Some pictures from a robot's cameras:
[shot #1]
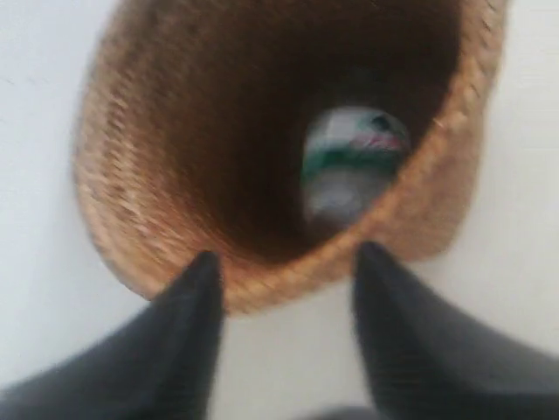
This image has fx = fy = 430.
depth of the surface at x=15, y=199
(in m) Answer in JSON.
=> {"estimate_m": 0.30}
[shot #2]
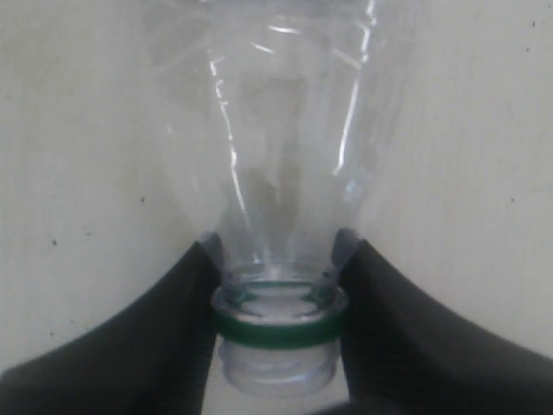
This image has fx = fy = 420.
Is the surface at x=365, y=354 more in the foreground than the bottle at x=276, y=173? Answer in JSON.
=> {"estimate": true}
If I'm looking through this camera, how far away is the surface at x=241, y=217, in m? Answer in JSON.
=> {"estimate_m": 0.13}
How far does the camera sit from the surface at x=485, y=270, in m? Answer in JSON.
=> {"estimate_m": 0.13}
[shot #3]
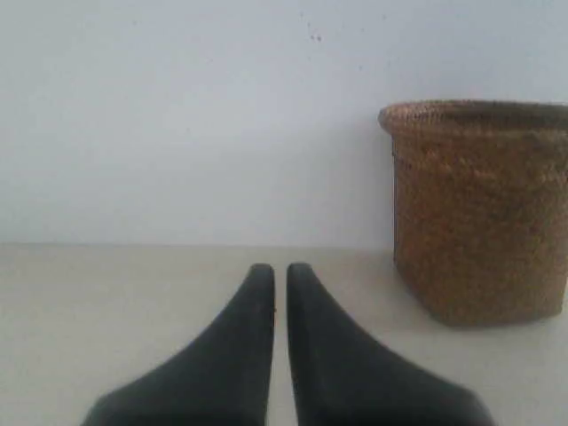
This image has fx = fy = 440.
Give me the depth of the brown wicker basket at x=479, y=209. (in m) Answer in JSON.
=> {"estimate_m": 0.46}
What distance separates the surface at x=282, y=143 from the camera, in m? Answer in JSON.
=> {"estimate_m": 0.65}
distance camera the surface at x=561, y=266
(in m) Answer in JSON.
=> {"estimate_m": 0.50}
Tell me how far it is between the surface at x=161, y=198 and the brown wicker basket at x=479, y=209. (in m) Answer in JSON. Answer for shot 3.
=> {"estimate_m": 0.45}
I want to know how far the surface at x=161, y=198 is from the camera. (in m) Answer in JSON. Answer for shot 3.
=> {"estimate_m": 0.68}
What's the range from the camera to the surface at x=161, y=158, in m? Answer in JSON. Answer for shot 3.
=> {"estimate_m": 0.66}
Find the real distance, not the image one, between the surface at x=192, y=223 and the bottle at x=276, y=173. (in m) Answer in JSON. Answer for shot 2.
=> {"estimate_m": 0.03}
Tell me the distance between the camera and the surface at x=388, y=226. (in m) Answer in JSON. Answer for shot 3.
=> {"estimate_m": 0.69}
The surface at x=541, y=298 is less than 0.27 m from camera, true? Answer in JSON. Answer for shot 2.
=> {"estimate": true}
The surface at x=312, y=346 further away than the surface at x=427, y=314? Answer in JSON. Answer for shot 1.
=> {"estimate": true}
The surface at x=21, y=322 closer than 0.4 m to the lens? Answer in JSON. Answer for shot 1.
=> {"estimate": true}
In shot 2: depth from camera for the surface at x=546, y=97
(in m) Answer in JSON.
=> {"estimate_m": 0.13}
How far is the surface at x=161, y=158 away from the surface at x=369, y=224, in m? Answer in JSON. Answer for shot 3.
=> {"estimate_m": 0.34}
